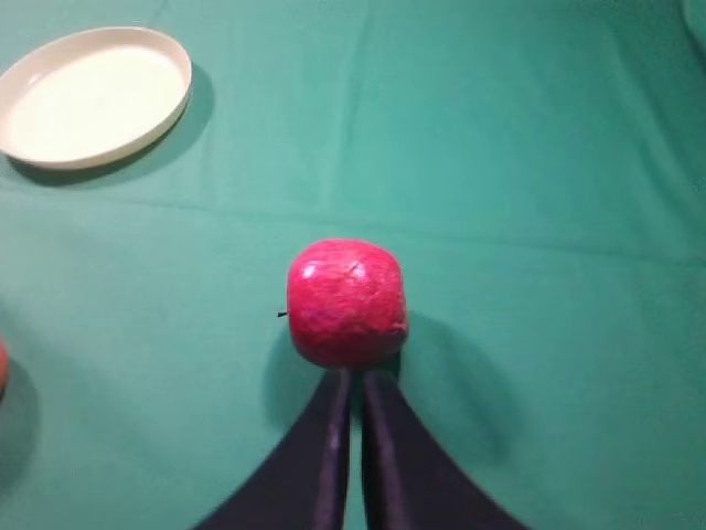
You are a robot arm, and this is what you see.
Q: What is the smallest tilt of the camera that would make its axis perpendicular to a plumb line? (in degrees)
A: 57°
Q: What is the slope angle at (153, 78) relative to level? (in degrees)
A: 3°
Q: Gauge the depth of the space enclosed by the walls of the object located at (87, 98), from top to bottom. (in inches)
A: 0.6 inches
